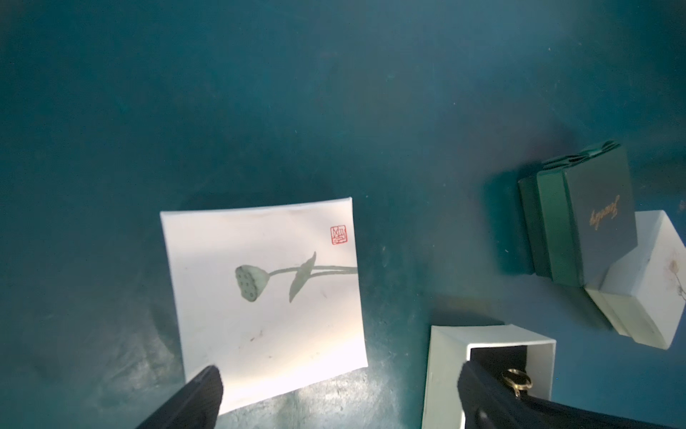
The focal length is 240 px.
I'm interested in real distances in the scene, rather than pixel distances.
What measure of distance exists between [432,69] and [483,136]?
6.2cm

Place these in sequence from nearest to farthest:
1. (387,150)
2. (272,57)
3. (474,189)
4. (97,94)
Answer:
(97,94) → (272,57) → (387,150) → (474,189)

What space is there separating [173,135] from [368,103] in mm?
110

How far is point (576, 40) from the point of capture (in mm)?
221

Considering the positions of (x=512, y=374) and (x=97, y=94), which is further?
(x=512, y=374)

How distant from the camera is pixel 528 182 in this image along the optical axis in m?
0.190

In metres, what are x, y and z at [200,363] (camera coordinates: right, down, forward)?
(-0.068, 0.063, 0.119)

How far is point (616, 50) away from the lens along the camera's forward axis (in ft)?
0.797

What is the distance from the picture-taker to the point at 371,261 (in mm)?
154

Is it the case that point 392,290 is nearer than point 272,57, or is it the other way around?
point 272,57

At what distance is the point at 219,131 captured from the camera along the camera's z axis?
4.86 inches

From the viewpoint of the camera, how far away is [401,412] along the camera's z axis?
0.164 metres

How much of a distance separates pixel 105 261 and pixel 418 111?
0.191 m

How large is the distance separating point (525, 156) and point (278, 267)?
0.708ft

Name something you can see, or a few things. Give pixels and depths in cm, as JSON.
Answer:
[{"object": "dark green jewellery box", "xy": [586, 222], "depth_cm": 17.5}]

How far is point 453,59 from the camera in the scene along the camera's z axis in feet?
0.570

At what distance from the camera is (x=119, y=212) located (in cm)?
11.0

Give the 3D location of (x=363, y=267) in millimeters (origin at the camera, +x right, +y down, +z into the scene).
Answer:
(15, 24, 152)
